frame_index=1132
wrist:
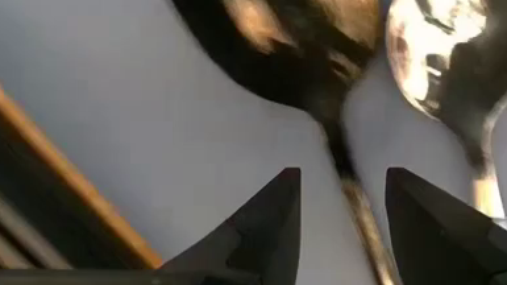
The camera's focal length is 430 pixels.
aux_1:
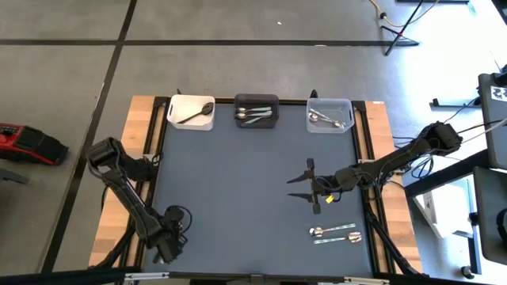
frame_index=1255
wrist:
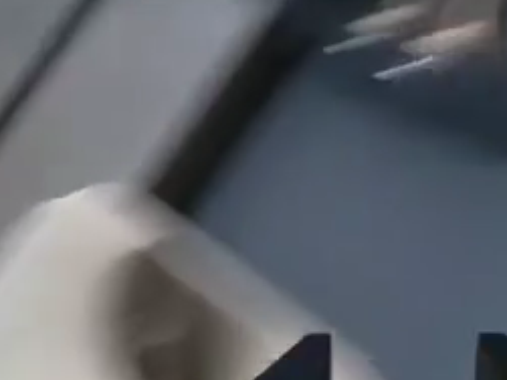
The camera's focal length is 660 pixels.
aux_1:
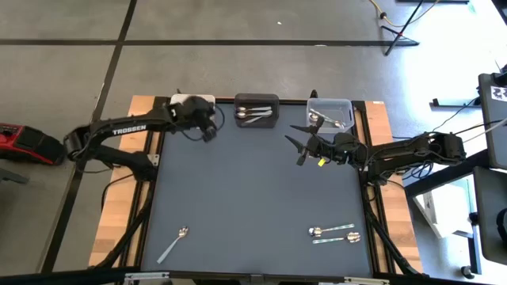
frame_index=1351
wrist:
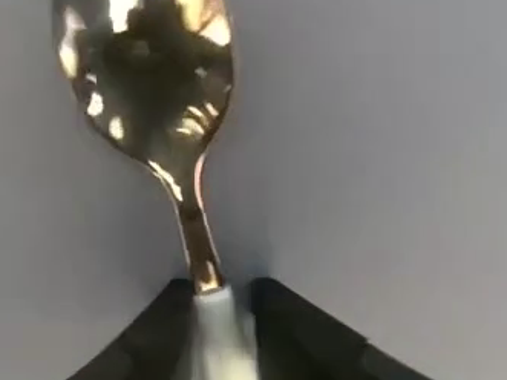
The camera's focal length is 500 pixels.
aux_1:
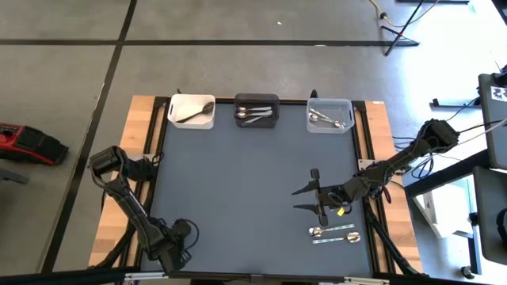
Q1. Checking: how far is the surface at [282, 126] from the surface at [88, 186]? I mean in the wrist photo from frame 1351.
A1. 3.3 cm

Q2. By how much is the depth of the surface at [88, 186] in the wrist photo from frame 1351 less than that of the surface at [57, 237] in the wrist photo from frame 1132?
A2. 5.4 cm

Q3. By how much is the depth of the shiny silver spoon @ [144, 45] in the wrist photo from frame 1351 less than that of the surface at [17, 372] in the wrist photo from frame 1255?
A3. 12.6 cm

